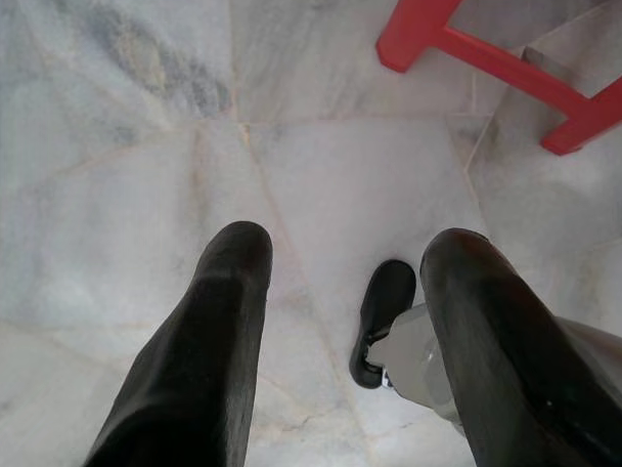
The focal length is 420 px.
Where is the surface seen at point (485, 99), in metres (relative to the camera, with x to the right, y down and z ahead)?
(0.269, -0.206, 0.630)

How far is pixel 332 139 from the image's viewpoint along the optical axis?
0.639 m

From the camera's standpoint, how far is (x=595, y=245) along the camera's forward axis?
0.634 meters

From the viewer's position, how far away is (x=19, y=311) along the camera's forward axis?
0.671 meters

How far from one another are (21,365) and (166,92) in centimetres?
49.6

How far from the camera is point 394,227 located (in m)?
0.639

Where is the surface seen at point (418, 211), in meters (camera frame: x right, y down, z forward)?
(0.167, -0.034, 0.638)

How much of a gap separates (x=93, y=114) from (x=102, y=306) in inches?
12.05

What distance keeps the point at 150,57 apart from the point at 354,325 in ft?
1.724

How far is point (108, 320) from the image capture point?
66.4 cm

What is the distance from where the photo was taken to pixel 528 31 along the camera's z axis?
24.79 inches

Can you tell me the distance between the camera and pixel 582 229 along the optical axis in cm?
63.4

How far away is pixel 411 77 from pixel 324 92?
13.6 centimetres

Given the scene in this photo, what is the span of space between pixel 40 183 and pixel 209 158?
27.7 cm

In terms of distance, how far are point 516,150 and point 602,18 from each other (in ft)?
0.790

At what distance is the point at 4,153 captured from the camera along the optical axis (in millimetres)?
667

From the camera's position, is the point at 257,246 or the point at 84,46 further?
the point at 84,46

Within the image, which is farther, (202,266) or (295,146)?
(295,146)

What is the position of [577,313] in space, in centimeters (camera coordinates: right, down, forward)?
(42.0, 12.7, 63.9)

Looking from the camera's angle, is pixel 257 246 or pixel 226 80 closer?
pixel 257 246

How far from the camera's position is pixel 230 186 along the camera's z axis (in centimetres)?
64.9
